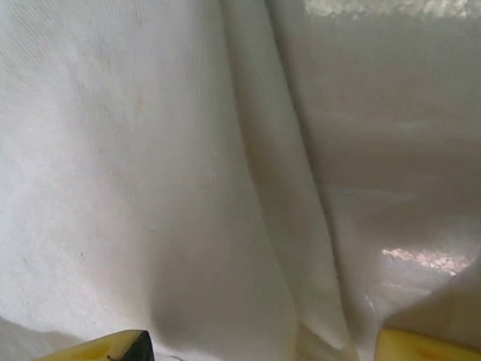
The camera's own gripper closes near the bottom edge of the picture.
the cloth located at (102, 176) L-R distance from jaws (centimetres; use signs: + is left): 3.5
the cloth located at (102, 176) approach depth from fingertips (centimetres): 2.0
